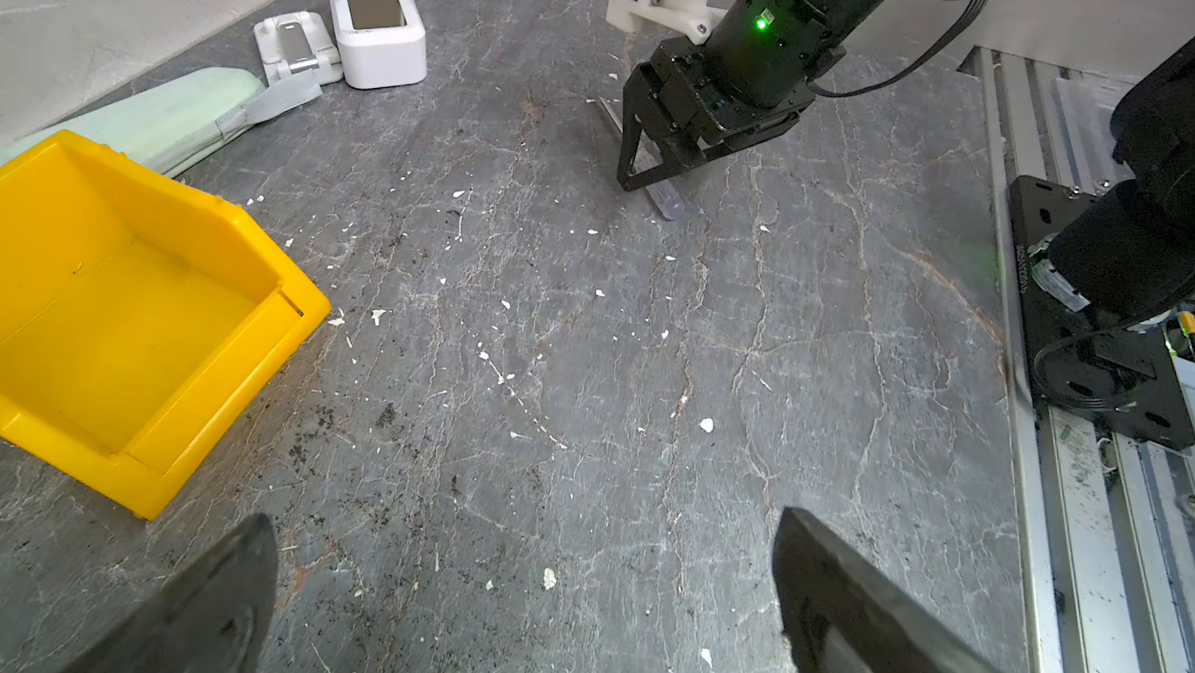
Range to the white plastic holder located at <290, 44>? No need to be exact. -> roughly 0.48 m
